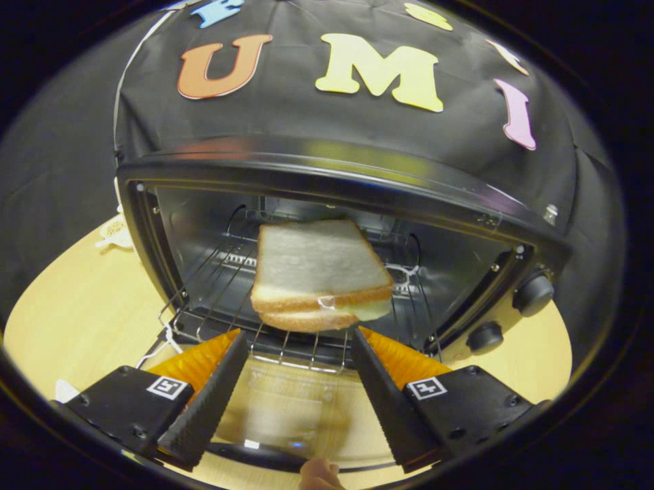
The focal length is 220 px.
| range the surface at (137, 216) to the surface at (204, 113) | 0.539 m |
| the surface at (427, 152) behind the surface at (137, 216) (depth) | 0.362 m |
| Euclidean the surface at (169, 365)–the surface at (332, 308) | 0.106 m |
| the surface at (204, 113) z-depth | 0.424 m |
| camera depth of the surface at (319, 118) | 0.450 m |
| viewer distance to the surface at (332, 308) | 0.135 m |
